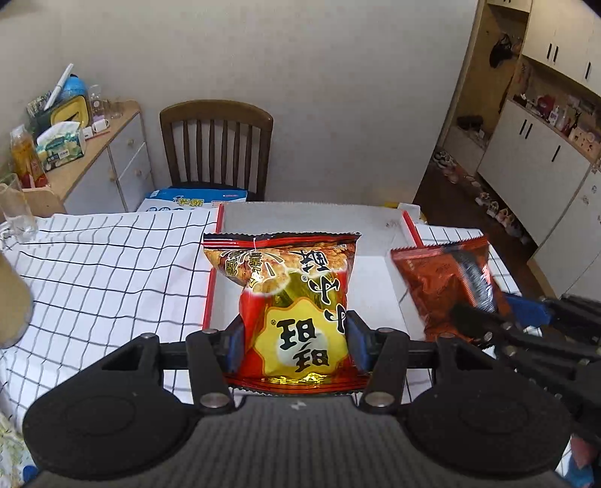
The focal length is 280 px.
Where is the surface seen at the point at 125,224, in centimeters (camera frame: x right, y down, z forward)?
(-32.6, -4.9, 46.1)

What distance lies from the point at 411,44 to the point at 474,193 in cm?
179.1

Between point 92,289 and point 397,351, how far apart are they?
1.511ft

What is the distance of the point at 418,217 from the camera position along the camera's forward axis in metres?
1.267

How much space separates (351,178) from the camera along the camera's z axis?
4.090 feet

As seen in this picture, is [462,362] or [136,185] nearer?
[462,362]

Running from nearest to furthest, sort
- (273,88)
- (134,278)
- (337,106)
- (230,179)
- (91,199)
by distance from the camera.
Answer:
(134,278) < (91,199) < (273,88) < (337,106) < (230,179)

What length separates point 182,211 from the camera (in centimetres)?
49.7

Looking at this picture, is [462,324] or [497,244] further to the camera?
[497,244]

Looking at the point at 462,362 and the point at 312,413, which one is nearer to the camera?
the point at 312,413

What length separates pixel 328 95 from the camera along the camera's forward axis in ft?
3.106

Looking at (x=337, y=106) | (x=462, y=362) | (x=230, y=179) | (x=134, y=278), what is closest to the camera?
(x=462, y=362)

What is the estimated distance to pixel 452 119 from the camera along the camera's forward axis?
2430 millimetres

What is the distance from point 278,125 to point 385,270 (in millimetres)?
796

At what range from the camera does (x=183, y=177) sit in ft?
3.660

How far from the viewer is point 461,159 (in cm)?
236.8

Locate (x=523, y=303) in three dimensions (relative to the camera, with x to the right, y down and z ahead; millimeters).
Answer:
(152, 36, 140)

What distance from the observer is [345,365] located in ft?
0.433

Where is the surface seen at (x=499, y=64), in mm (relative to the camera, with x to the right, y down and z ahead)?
(2008, -1836, 1761)

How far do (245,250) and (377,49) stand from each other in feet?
3.401

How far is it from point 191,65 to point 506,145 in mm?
2344

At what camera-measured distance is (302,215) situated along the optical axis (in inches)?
15.77

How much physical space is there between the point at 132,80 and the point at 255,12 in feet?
1.676
